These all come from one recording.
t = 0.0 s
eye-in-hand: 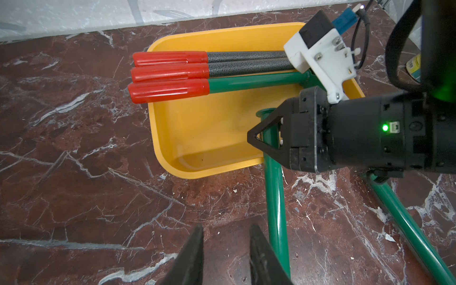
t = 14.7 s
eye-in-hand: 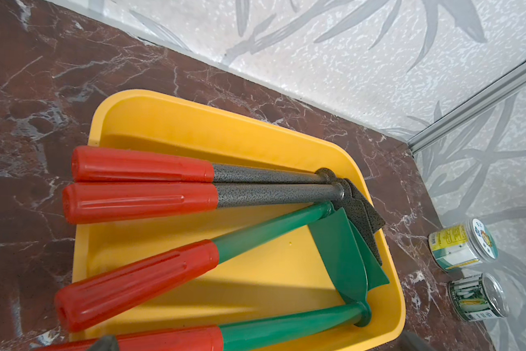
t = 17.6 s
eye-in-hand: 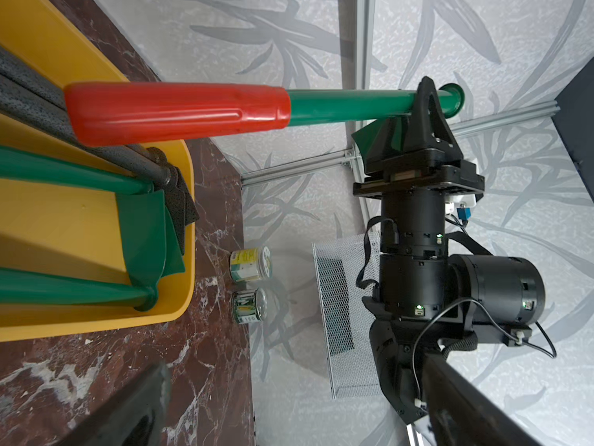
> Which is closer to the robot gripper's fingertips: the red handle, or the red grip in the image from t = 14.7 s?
the red grip
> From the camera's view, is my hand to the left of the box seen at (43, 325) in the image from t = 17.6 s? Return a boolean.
false
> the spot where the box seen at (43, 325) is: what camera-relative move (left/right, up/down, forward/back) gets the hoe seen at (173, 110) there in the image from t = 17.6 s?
left by 11.2 centimetres, then down by 11.7 centimetres, then forward by 5.1 centimetres
